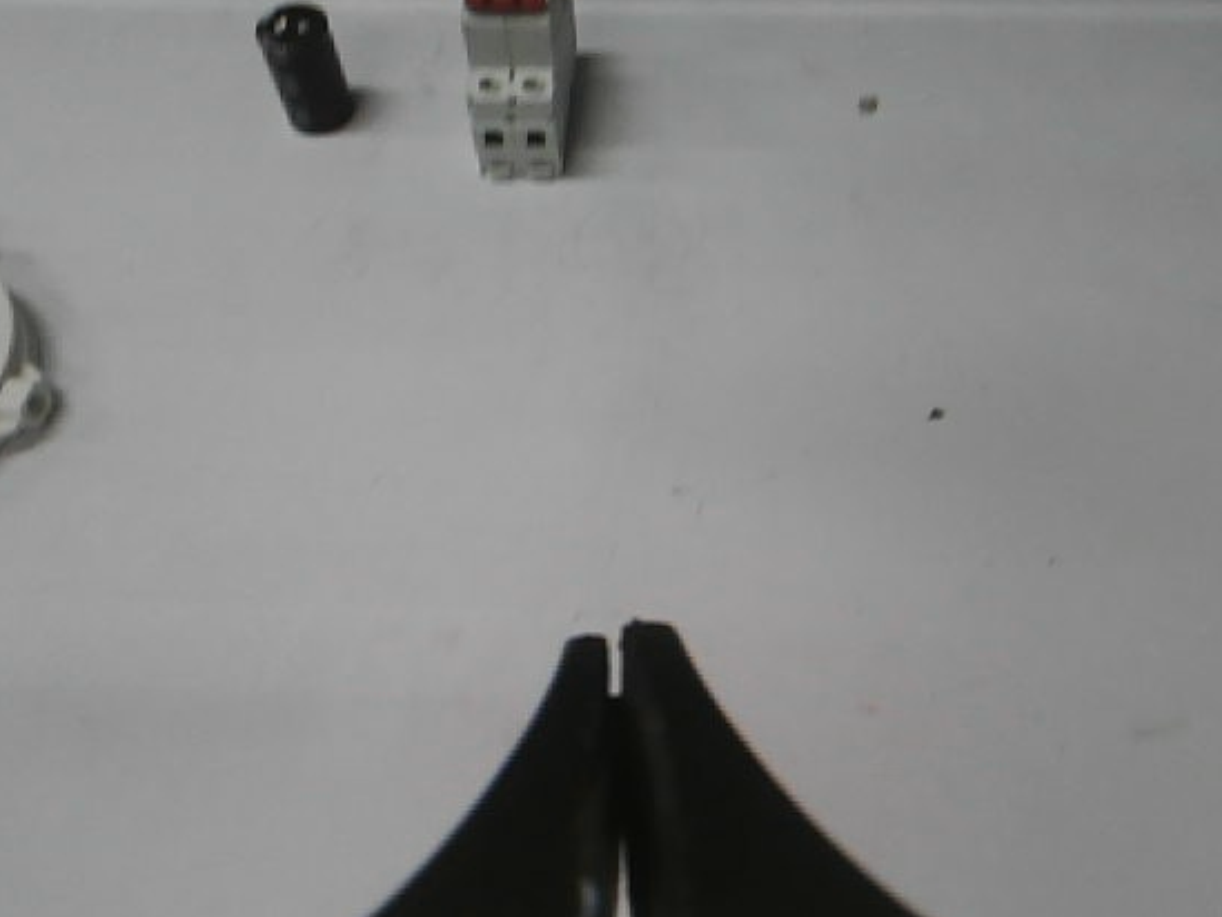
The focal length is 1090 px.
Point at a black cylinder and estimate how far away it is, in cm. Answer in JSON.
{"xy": [294, 36], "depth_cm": 45.7}
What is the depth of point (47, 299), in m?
0.45
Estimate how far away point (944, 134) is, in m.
0.47
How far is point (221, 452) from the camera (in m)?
0.40
